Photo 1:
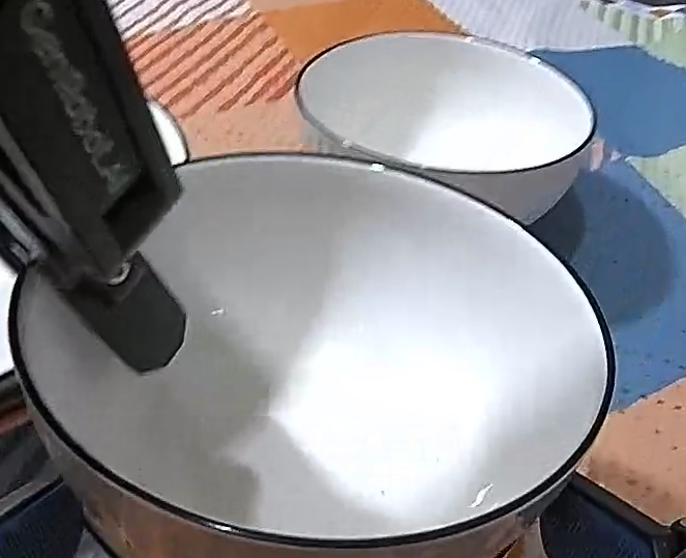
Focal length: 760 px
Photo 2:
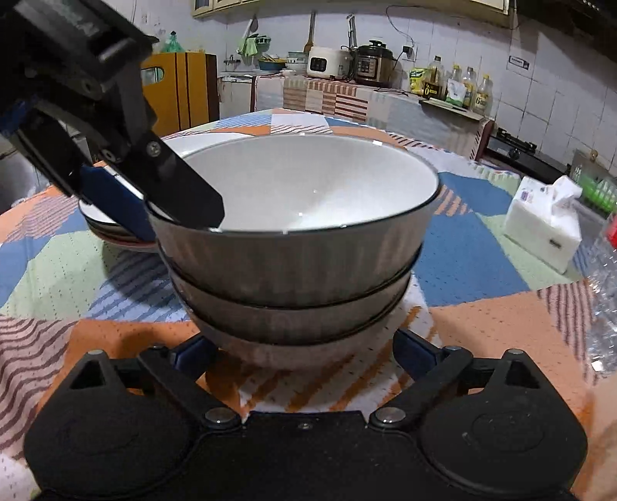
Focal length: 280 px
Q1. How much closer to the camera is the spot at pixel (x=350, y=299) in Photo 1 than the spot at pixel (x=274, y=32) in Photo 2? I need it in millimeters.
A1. 1461 millimetres

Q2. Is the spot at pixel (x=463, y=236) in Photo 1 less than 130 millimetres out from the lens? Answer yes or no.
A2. no

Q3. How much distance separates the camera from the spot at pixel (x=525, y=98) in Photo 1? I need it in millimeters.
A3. 329 millimetres

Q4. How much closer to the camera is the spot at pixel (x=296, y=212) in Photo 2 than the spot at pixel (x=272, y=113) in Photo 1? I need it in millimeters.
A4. 241 millimetres

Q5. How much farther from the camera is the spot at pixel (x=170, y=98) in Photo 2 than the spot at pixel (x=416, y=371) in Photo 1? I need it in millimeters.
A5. 445 millimetres

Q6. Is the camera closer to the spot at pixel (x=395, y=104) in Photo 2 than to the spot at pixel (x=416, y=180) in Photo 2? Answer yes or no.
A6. no

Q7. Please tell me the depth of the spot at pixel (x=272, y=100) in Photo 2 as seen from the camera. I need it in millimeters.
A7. 1516 millimetres

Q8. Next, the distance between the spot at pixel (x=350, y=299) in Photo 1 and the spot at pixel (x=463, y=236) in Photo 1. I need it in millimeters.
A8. 30 millimetres

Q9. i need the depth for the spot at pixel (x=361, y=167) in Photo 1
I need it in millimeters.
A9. 181 millimetres

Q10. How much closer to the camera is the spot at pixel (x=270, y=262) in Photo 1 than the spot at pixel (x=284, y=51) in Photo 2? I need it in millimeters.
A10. 1519 millimetres

